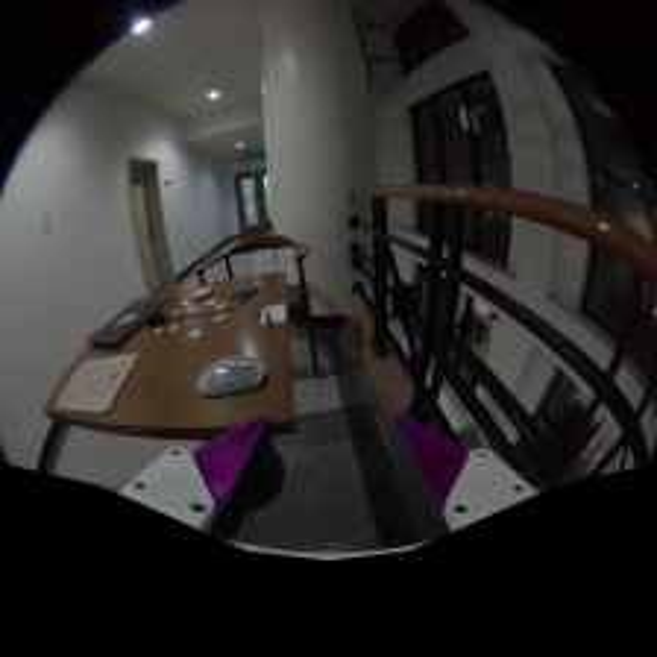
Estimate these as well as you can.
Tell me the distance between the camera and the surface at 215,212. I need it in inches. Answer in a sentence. Relative to the camera, the surface at 215,212 sits at a depth of 224.3 in.
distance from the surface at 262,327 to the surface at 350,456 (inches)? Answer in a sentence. From the surface at 262,327 to the surface at 350,456 it is 31.7 in.
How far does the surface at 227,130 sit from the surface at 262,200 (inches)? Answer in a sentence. Between the surface at 262,200 and the surface at 227,130, the distance is 120.7 in.
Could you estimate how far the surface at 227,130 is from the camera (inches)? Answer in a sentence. The camera sees the surface at 227,130 at a depth of 134.2 in.
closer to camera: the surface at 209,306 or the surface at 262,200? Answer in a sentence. In this photo, of the surface at 209,306 and the surface at 262,200, the one closer to the camera is the surface at 209,306.
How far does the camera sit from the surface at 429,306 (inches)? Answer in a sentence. The surface at 429,306 appears at a camera distance of 31.8 in.
